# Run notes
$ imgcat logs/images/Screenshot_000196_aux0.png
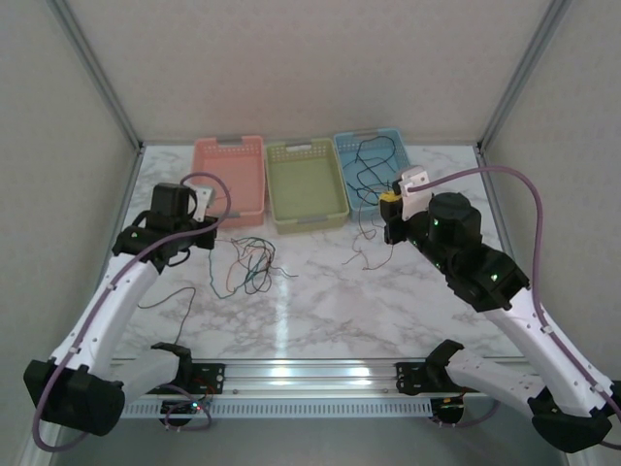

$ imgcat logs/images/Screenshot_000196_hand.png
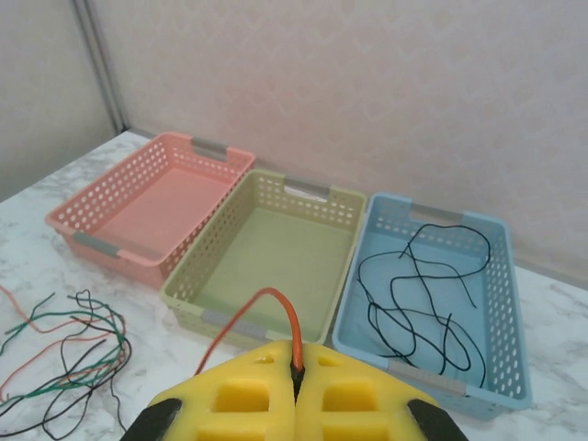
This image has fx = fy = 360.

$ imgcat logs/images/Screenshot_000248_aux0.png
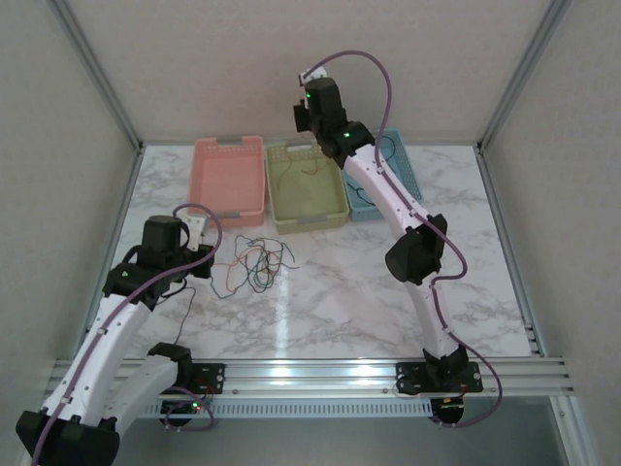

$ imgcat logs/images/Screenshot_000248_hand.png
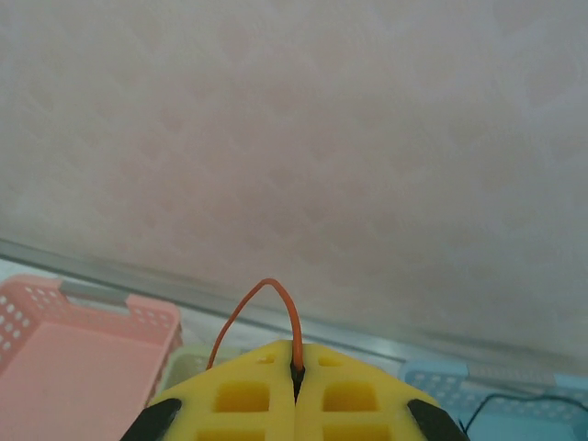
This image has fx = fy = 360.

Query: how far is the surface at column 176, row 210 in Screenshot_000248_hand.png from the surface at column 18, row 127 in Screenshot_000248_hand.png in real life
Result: 17.4 cm.
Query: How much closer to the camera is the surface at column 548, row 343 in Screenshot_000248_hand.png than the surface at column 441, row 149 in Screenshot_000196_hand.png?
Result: 19.0 cm.
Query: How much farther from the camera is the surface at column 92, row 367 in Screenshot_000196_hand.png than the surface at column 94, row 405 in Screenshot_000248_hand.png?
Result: 7.4 cm.
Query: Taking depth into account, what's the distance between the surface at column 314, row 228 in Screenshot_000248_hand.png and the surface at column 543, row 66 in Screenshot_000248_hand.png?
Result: 21.0 cm.
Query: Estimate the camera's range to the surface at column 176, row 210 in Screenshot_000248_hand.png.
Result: 38.5 cm.
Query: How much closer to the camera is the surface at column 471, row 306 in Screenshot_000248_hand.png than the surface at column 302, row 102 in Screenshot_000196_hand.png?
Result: 26.3 cm.
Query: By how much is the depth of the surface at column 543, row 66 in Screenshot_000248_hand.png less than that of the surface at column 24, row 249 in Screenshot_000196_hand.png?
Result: 38.9 cm.
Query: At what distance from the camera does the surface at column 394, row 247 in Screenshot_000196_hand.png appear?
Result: 61.4 cm.
